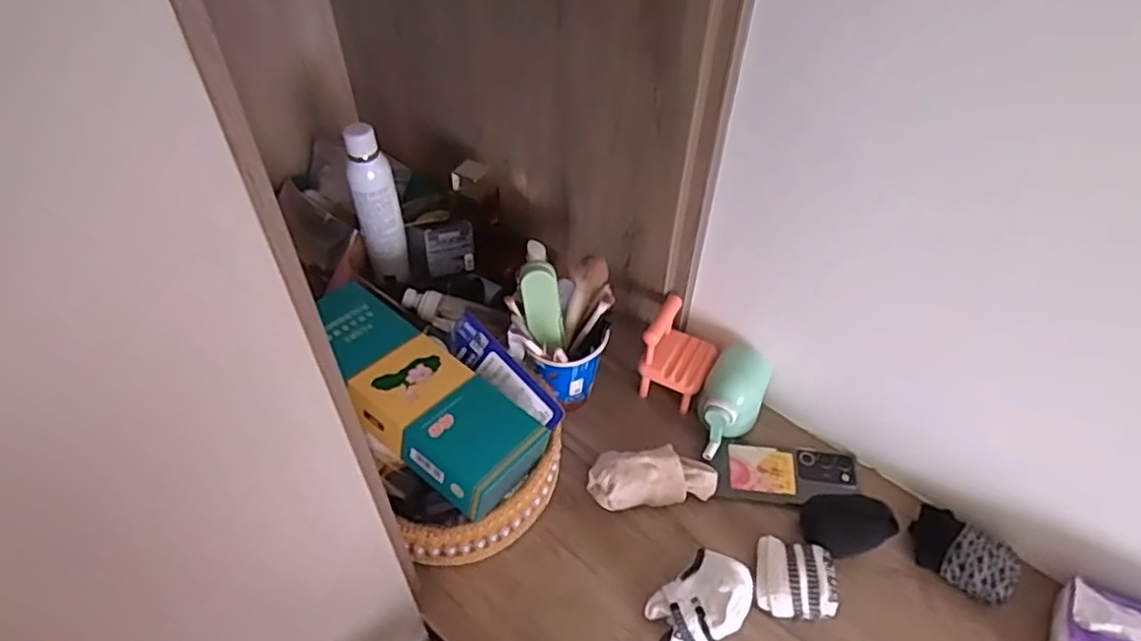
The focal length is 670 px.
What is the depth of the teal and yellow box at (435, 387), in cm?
65.9
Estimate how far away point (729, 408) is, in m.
0.724
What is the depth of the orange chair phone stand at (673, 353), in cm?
77.6
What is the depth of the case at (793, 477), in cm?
73.5
